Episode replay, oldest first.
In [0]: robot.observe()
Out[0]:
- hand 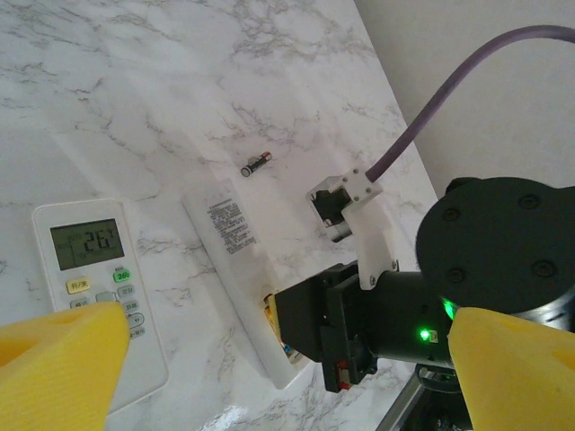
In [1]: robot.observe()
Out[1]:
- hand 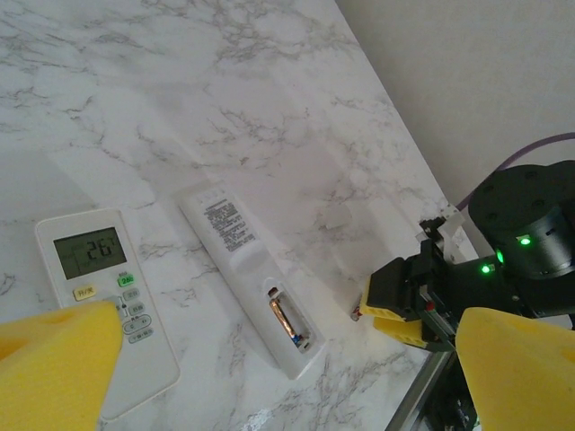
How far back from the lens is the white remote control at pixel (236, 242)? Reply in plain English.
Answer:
About 11.9 inches.
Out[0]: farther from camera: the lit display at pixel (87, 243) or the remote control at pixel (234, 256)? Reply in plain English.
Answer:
It's the remote control.
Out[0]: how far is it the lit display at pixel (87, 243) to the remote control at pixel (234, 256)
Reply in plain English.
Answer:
Around 4.3 inches, point to point.
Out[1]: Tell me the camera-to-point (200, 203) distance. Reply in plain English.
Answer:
Close to 11.7 inches.
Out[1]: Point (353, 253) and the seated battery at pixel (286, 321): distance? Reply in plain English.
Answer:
Best guess: 6.1 inches.
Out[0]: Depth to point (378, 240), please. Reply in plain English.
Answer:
Roughly 9.0 inches from the viewpoint.
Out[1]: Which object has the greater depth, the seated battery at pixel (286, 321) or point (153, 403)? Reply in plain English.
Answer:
The seated battery at pixel (286, 321) is the more distant one.
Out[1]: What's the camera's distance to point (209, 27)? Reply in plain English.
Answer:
I'd say 16.3 inches.
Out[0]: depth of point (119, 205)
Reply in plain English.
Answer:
Roughly 9.5 inches.
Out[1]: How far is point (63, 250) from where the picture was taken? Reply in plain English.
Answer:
Its depth is about 8.7 inches.
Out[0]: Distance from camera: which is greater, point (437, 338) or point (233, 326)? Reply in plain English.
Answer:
I'd go with point (233, 326).
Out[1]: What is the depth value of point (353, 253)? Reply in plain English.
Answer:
It's about 16.7 inches away.
